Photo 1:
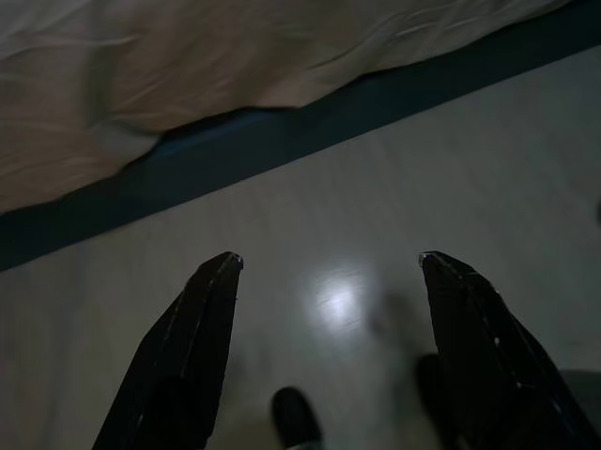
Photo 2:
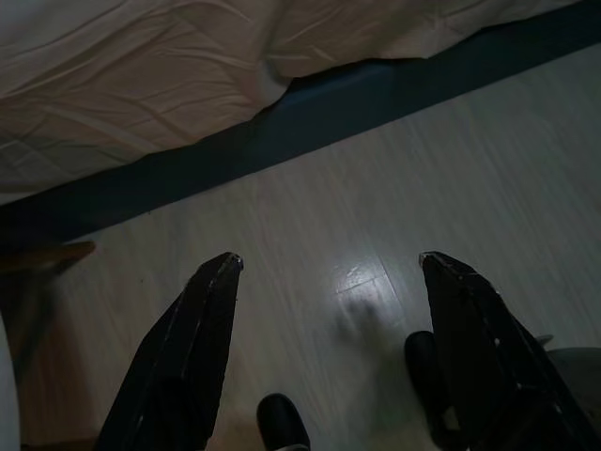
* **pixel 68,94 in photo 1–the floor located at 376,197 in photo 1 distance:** 55 centimetres
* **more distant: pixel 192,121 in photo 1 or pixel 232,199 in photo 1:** Pixel 232,199 in photo 1
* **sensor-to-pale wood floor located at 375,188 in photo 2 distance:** 74 centimetres
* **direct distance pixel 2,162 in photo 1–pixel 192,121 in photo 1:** 23 centimetres
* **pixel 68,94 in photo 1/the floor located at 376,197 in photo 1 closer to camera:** Pixel 68,94 in photo 1
